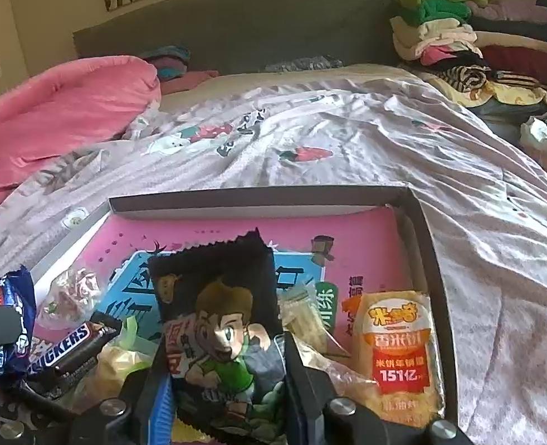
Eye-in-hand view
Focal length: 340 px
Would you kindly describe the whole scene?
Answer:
An open box holding several packaged snacks sits on a bed with a rumpled, patterned sheet, and a gripper is at the bottom edge around a dark packet with a cartoon figure. Something pink and soft lies on the left side of the bed. Folded fabrics are piled up in the background on the right.
The orange rice cracker pack at pixel (400, 349) is how far from the camera? In mm, please. No need to be exact. Reply in plain English.
Answer:
144 millimeters, roughly.
Can you measure the point at pixel (228, 327) to the orange rice cracker pack at pixel (400, 349)? In mm, please. No need to be exact. Reply in plain English.
Answer:
~95 millimeters
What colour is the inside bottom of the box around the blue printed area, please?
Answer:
It is pink.
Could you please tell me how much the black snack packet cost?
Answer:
Can't tell from the photo.
